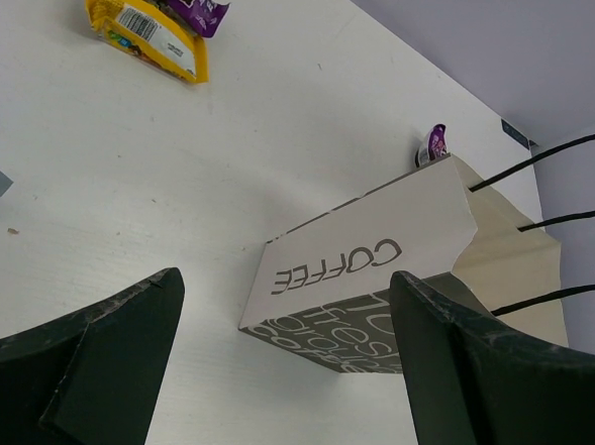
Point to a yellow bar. (149, 34)
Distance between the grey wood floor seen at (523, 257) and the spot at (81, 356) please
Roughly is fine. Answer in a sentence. I can't see the grey wood floor here.
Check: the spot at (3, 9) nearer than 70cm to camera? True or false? true
